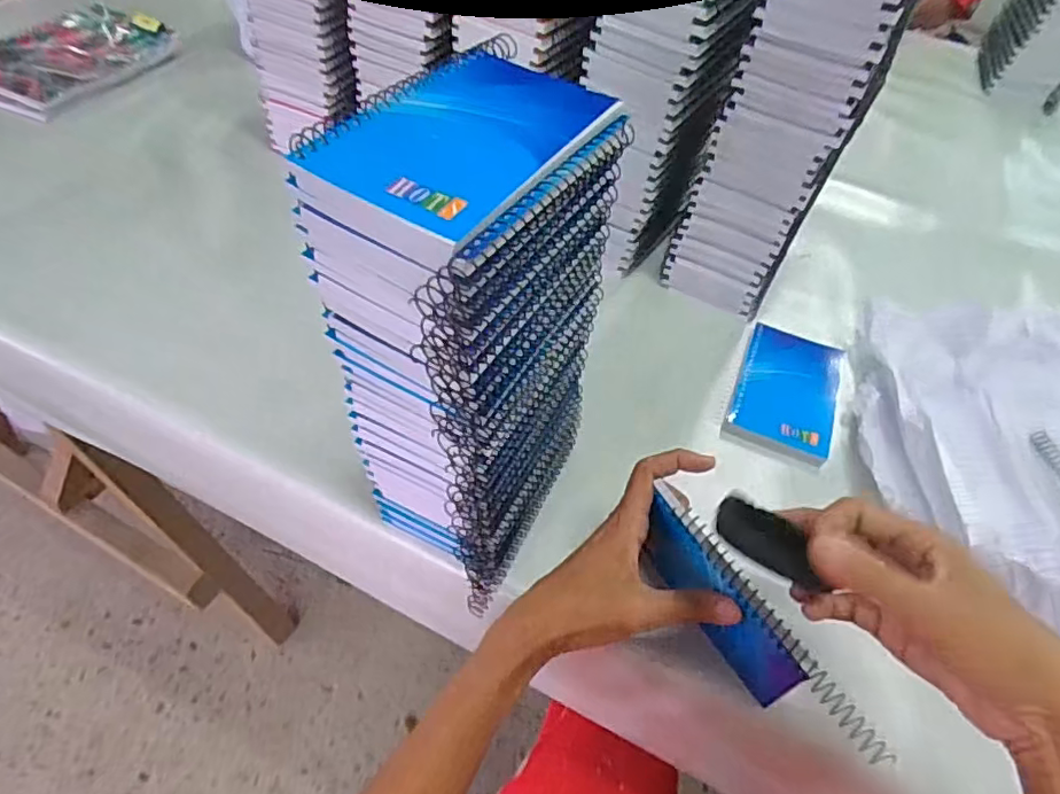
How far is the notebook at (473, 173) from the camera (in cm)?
27.8
